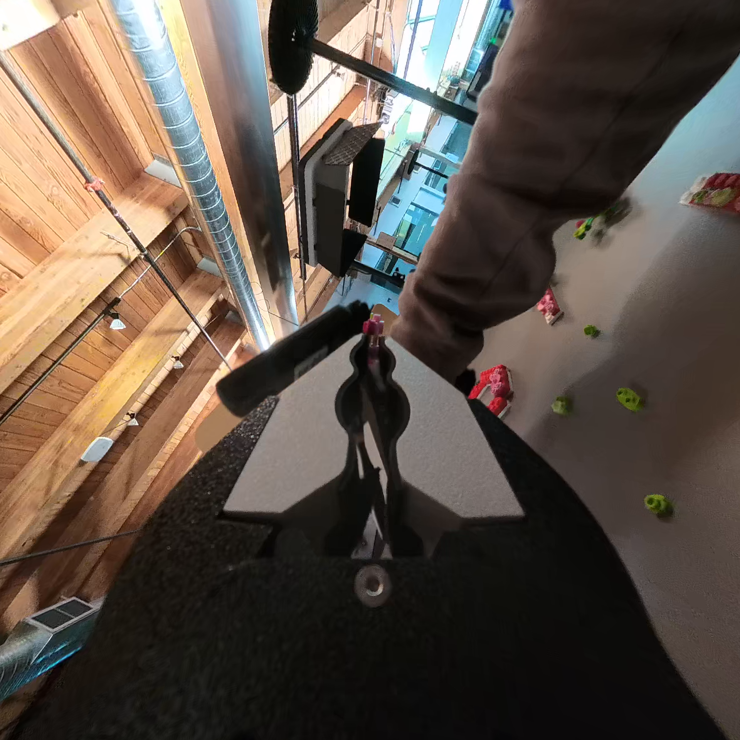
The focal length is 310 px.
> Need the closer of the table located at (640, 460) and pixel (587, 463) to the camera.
That would be the table located at (640, 460).
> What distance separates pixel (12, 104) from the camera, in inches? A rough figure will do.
It's about 70 inches away.
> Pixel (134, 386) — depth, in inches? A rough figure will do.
About 128 inches.
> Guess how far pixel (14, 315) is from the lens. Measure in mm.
Looks like 2100 millimetres.
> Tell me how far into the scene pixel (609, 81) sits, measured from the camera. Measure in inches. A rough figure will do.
Somewhere near 5 inches.
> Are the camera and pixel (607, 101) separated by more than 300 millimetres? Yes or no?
no
